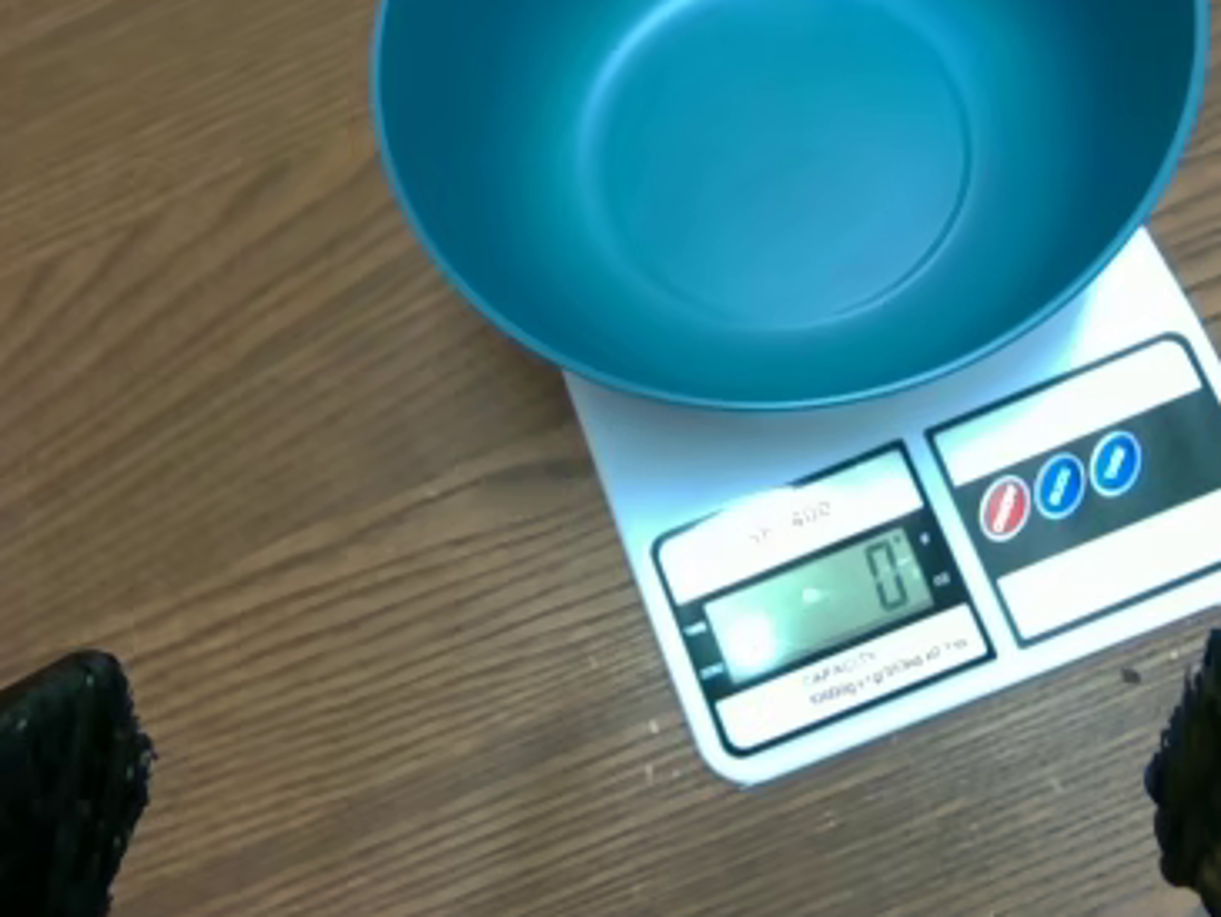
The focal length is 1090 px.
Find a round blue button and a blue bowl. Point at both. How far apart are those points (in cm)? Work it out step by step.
Round blue button: pixel (1118, 453), depth ≈ 26.3 cm
Blue bowl: pixel (791, 45), depth ≈ 28.9 cm
Offset across the image ≈ 13.1 cm
Depth offset = 28.9 - 26.3 = 2.6 cm
Distance = √(offset across the image² + depth offset²) = √(13.1² + 2.6²) = 13.4 cm
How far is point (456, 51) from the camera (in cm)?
25.7
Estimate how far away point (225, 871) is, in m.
0.281
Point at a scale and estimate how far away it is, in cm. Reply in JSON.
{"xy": [904, 547], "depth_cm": 26.4}
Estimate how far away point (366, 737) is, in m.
0.286
